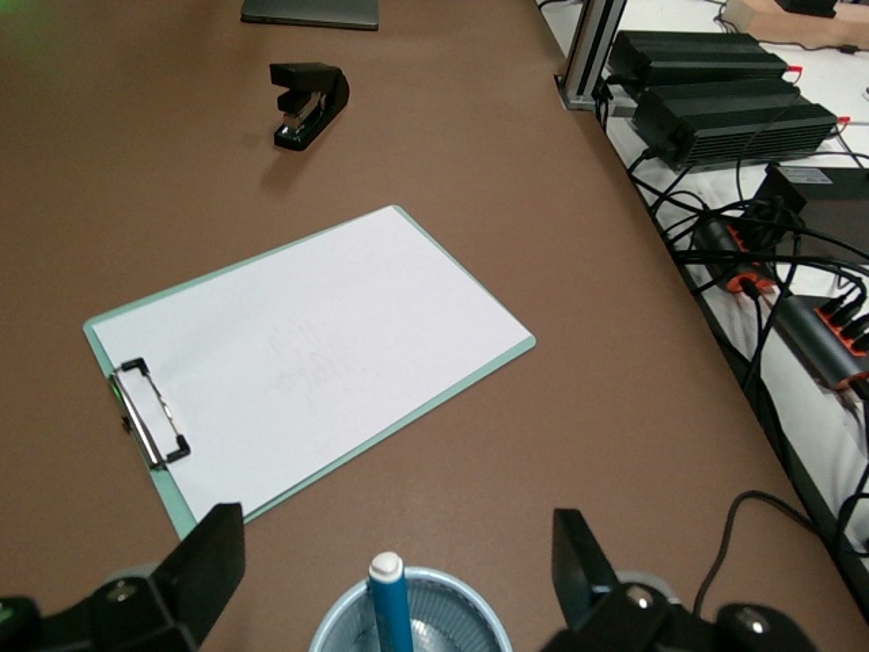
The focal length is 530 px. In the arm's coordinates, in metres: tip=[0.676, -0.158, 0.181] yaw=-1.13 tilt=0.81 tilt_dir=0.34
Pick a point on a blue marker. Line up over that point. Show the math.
Blue marker: pixel (389, 605)
Going straight down, the gripper lands at: (394, 581)
Gap right in the picture ≈ -0.001 m
Gap up in the picture ≈ -0.007 m
Picture right, in the arm's axes = (cos(yaw), sin(yaw)) = (cos(-1.13), sin(-1.13)) = (0.427, -0.904)
Picture up, in the arm's axes = (-sin(yaw), cos(yaw)) = (0.904, 0.427)
Move = gap right × picture right + gap up × picture up = -0.001 × (0.427, -0.904) + (-0.007) × (0.904, 0.427) = (-0.007, -0.002) m
Goal = tip + move = (0.676, -0.158) + (-0.007, -0.002) = (0.669, -0.160) m
Length of the move = √((-0.007)² + (-0.002)²) = 0.007 m
Lined up before moving (within 0.02 m)? 0.007 < 0.02, so yes
